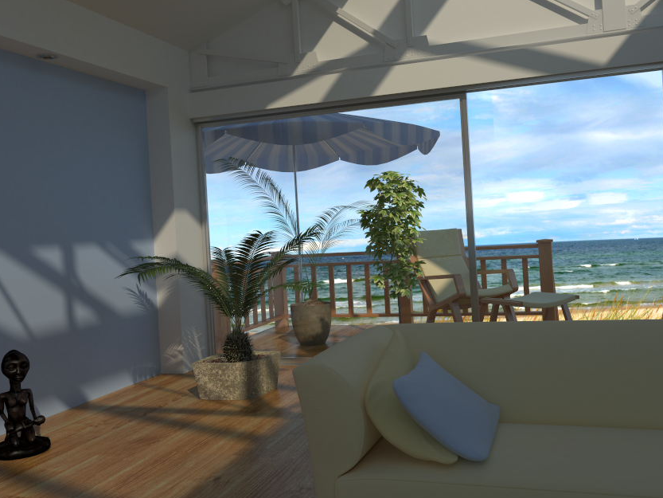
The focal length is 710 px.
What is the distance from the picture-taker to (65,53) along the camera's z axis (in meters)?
4.28

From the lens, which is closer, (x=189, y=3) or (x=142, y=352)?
(x=189, y=3)

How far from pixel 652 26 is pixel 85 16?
12.0 ft

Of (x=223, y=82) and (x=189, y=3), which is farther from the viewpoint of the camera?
(x=223, y=82)

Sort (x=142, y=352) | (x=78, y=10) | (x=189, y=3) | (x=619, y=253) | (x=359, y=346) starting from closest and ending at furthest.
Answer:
(x=359, y=346)
(x=78, y=10)
(x=189, y=3)
(x=142, y=352)
(x=619, y=253)

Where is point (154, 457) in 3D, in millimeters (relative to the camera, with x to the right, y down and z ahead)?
(-849, 1001, 3410)

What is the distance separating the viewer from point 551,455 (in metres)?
2.07

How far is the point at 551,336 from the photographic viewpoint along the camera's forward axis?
260 centimetres

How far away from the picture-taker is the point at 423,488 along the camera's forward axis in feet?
6.61

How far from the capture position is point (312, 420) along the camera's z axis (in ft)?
7.06

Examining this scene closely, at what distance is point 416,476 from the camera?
204 cm

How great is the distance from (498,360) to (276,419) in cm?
175

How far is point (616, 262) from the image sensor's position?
10.9 metres

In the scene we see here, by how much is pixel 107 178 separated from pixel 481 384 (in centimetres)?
332

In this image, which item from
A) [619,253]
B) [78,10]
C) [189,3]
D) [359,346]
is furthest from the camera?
[619,253]

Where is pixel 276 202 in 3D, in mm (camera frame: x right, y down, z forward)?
(-435, -366, 5576)

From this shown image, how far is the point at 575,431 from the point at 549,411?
0.19 m

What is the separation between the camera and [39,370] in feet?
14.0

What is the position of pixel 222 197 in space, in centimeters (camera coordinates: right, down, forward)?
(-89, -42, 573)

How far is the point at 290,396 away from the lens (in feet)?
14.8

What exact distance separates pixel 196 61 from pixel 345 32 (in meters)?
1.26

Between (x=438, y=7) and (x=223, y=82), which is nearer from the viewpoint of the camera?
(x=438, y=7)

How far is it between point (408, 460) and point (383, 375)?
0.26 m
